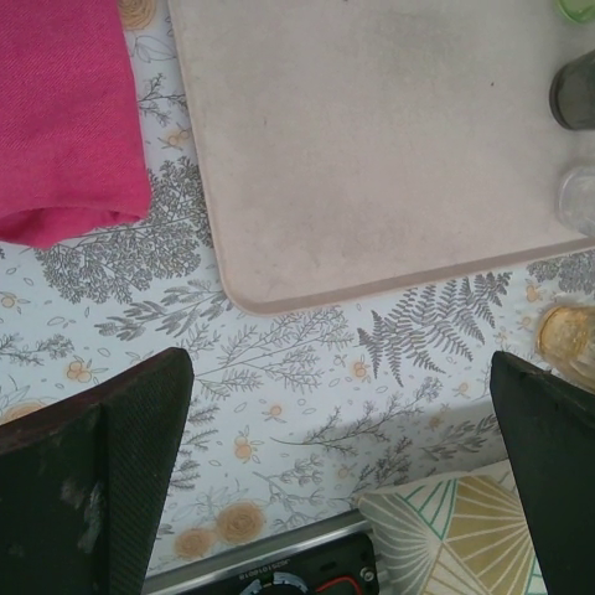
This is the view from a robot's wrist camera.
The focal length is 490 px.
<question>With the gripper at the image centre, which of its sides is less likely to bump the pink cloth seen at (44, 148), left or right?</question>
<answer>Right</answer>
<question>Sorting the image centre and the patterned pillow seen at (451, 533) by x ascending, which comes first, the centre or the object?</question>
<answer>The centre</answer>
